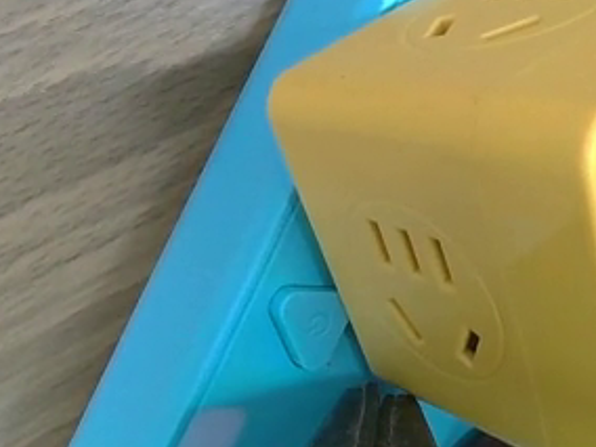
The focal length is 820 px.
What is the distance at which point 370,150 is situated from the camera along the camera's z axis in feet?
0.339

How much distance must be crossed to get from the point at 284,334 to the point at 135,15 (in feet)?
0.212

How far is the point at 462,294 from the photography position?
0.104 meters

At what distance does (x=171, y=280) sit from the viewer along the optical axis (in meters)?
0.139

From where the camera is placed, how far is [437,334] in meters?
0.114

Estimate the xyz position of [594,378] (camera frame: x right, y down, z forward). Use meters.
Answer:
(0.035, 0.018, 0.093)

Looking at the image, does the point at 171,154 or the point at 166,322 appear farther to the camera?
the point at 171,154

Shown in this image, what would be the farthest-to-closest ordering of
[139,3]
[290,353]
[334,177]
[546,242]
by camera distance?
1. [139,3]
2. [290,353]
3. [334,177]
4. [546,242]

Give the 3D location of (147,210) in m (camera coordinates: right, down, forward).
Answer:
(-0.029, -0.002, 0.167)

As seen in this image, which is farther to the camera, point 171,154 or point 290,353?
point 171,154

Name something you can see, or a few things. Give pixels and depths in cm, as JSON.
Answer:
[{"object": "yellow socket cube", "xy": [576, 200], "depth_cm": 8.0}, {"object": "teal block", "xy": [208, 368], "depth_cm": 12.9}]

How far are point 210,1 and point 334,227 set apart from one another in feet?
0.200

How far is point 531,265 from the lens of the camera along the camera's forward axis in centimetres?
9.1

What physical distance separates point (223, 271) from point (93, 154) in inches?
1.72

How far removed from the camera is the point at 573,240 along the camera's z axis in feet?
0.275

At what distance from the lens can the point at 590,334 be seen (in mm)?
89

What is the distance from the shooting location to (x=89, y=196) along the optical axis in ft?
0.532

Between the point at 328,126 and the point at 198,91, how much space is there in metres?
0.061
